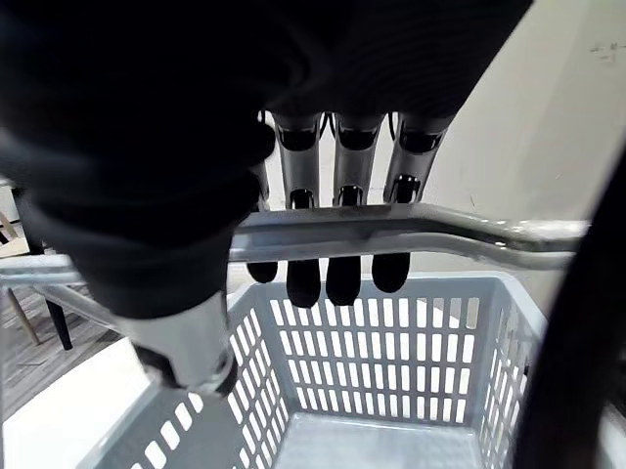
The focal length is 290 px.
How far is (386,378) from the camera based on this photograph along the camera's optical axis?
0.311 metres

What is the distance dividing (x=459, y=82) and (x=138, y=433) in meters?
0.231

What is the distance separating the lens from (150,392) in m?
0.186

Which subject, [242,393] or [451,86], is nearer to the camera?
[451,86]

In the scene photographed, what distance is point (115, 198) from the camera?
0.168 feet

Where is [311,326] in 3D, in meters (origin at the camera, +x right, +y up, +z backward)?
(0.007, -0.085, -0.309)

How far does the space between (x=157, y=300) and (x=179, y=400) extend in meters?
0.175

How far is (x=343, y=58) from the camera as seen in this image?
0.198 ft

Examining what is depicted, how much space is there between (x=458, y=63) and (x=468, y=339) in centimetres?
26.0

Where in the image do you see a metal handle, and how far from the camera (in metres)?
[411, 226], 0.089 metres

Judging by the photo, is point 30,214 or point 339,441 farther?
point 339,441

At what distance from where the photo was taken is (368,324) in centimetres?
29.3

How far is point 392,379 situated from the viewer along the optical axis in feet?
1.015

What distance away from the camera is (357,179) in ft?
0.428

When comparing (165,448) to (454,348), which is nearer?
(165,448)

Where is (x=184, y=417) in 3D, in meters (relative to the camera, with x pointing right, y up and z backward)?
(-0.084, -0.120, -0.206)

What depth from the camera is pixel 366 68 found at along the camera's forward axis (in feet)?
0.208
